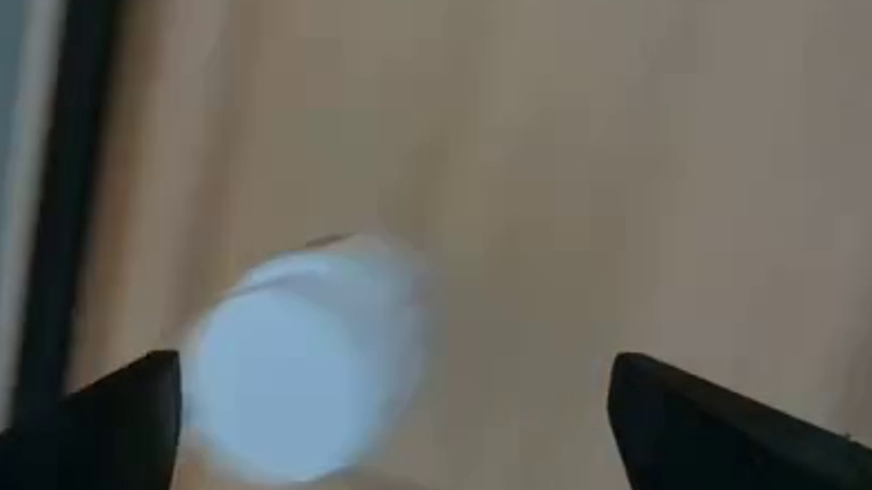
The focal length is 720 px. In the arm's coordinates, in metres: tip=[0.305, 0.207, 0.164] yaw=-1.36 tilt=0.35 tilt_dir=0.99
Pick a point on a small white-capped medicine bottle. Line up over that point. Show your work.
Small white-capped medicine bottle: at (296, 358)
Where the gripper would land: (485, 270)
Gap right in the picture ≈ -0.031 m
Gap up in the picture ≈ -0.005 m
Picture right, in the arm's axes = (cos(yaw), sin(yaw)) = (cos(-1.36), sin(-1.36)) = (0.209, -0.978)
Picture up, in the arm's axes = (-sin(yaw), cos(yaw)) = (0.978, 0.209)
Move = gap right · picture right + gap up · picture up = -0.031 · (0.209, -0.978) + (-0.005) · (0.978, 0.209) = (-0.011, 0.029) m
New position = tip + move = (0.305, 0.207) + (-0.011, 0.029) = (0.294, 0.236) m
Distance to move = √((-0.011)² + 0.029²) = 0.031 m
Lined up to begin with (within 0.02 m)? 0.031 ≥ 0.02, so no
